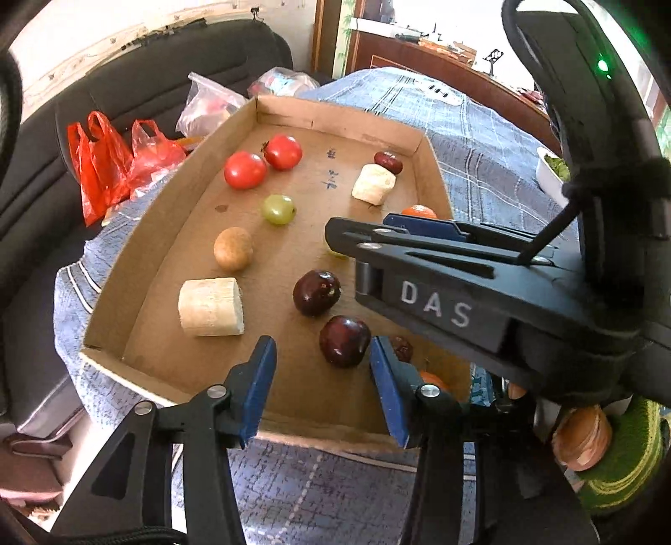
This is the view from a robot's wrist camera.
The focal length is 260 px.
farther from camera: pixel column 360, row 488 or pixel column 170, row 229? Answer in a sentence.
=> Pixel column 170, row 229 lies farther out.
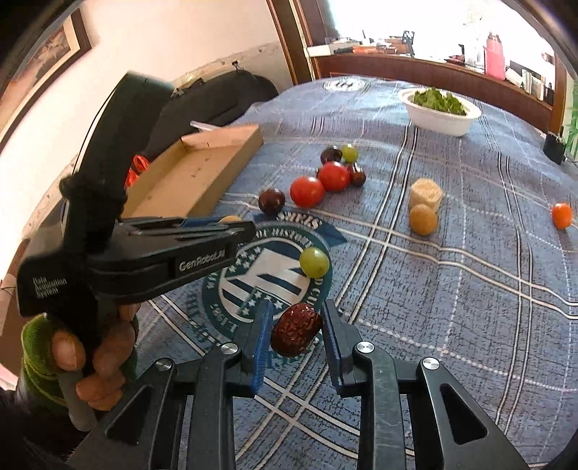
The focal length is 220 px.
farther from camera: pixel column 262, row 101 or pixel column 314, row 347? Answer in a sentence.
=> Pixel column 262, row 101 lies farther out.
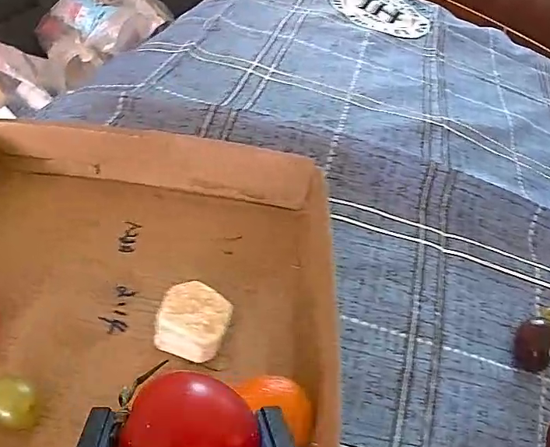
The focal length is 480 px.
farther from camera: pixel column 341, row 52 or pixel column 363, row 255? Answer in a sentence.
=> Pixel column 341, row 52 lies farther out.
